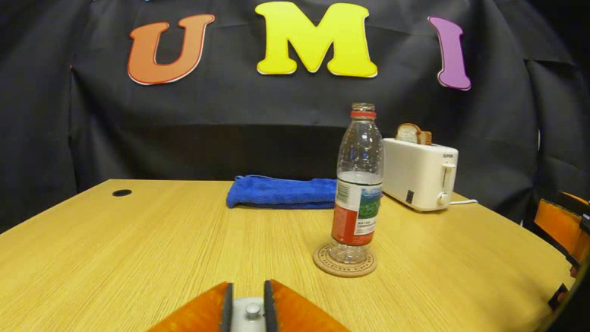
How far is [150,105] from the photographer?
0.614 meters

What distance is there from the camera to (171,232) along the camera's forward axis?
0.328m

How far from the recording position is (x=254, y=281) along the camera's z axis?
238mm

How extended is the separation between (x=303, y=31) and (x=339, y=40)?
105 mm

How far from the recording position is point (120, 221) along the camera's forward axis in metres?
0.334

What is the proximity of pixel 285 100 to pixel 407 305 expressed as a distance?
1.899ft

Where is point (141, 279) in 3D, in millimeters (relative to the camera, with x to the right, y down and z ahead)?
(-166, 142, 200)

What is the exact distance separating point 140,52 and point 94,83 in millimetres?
207

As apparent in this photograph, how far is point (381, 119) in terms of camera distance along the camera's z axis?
2.104 ft

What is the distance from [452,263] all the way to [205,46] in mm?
819

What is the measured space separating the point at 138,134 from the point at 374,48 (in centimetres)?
76.2

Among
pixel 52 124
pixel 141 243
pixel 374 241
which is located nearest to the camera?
pixel 141 243

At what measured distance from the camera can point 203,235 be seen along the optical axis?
1.096 feet

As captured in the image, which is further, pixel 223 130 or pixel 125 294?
pixel 223 130

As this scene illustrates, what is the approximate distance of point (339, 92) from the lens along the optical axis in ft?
2.061

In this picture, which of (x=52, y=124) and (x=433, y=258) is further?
(x=52, y=124)

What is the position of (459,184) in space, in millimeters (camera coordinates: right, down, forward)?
(574, 55, 694)

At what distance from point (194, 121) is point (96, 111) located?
0.392 m

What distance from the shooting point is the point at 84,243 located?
0.785ft

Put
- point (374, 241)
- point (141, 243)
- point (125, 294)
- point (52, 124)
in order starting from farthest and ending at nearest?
point (52, 124) → point (374, 241) → point (141, 243) → point (125, 294)

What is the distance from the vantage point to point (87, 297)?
0.142m

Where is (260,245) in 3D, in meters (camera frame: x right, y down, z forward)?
(-0.046, 0.128, 0.326)

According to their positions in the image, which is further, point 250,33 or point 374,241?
point 250,33
